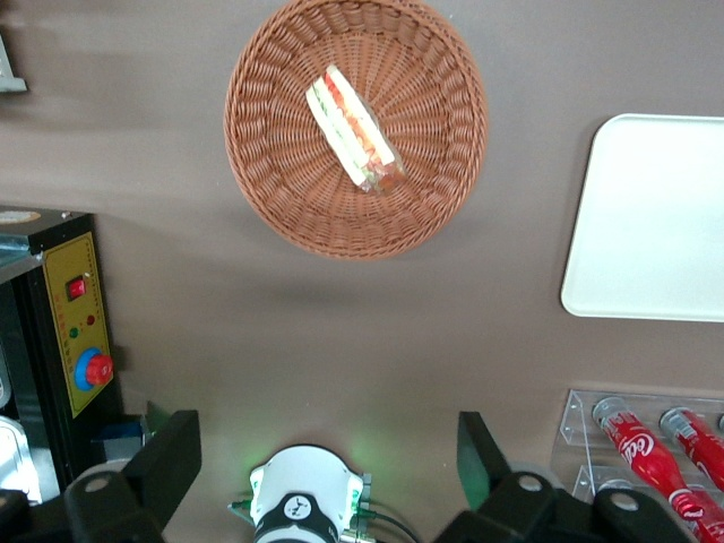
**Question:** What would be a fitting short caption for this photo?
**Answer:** Robot workspace with food and drinks

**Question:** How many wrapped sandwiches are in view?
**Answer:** One

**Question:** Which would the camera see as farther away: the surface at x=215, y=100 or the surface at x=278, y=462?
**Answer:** The surface at x=278, y=462

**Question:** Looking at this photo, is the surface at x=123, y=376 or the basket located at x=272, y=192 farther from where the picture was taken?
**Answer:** The surface at x=123, y=376

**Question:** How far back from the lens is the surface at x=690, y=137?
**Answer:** 20.9 inches

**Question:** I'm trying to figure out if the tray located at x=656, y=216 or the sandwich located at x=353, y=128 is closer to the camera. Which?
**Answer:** The sandwich

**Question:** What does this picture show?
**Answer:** A gripper's view of a grey surface with a wrapped sandwich in a round wicker basket, a white tray, red-labelled bottles in a clear holder, a black and yellow control box and a white robot part.

